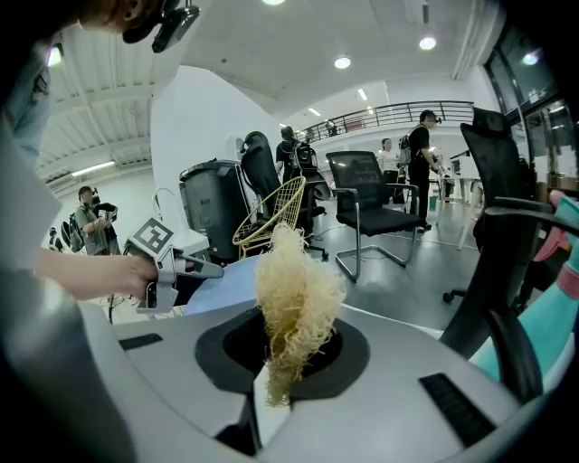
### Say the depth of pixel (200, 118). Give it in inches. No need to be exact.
64 inches

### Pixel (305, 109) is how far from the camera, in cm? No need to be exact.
494 centimeters

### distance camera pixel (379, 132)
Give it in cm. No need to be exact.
341 centimeters

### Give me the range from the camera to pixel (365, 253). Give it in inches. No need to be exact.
48 inches

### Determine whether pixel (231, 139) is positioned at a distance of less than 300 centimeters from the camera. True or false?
true

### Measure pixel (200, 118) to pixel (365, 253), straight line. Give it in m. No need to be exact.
3.04 meters

